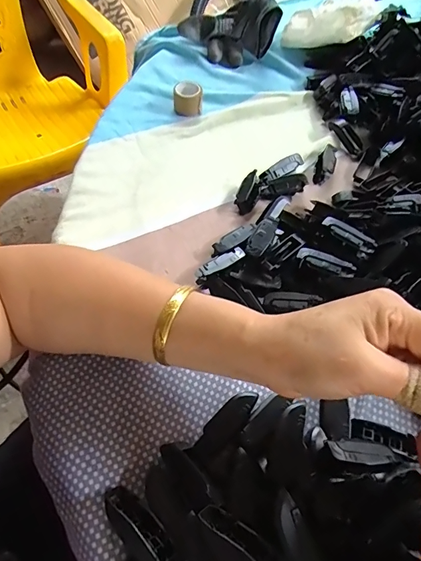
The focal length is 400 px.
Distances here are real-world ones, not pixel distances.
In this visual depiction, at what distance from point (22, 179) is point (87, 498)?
95.1 cm

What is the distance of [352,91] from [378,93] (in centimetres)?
3.0

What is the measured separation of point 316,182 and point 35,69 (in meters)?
1.184

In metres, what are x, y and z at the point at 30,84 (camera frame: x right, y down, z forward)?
(-0.574, -0.625, 1.276)

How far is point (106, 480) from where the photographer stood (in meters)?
0.266

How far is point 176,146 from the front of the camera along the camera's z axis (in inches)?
17.89

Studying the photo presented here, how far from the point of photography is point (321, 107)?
1.641ft

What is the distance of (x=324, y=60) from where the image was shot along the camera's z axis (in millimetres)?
543

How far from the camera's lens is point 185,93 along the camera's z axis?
0.480 m

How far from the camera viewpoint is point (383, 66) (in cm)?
50.6

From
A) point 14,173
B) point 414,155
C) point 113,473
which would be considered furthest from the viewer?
point 14,173

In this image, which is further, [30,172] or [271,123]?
[30,172]

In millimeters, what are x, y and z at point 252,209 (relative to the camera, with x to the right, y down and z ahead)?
(41, -70, 394)

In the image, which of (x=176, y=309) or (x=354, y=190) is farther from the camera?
(x=354, y=190)

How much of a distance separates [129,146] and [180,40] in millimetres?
229

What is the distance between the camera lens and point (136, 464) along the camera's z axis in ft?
0.896

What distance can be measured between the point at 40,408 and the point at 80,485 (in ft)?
0.213

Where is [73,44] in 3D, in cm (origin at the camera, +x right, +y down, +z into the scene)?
(-73.3, -126.3, 214.4)

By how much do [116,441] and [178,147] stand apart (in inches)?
12.49

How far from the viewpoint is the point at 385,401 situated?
1.005 ft

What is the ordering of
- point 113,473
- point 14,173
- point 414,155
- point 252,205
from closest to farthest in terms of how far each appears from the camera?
1. point 113,473
2. point 252,205
3. point 414,155
4. point 14,173

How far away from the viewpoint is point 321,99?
502mm

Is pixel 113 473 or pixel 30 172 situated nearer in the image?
pixel 113 473
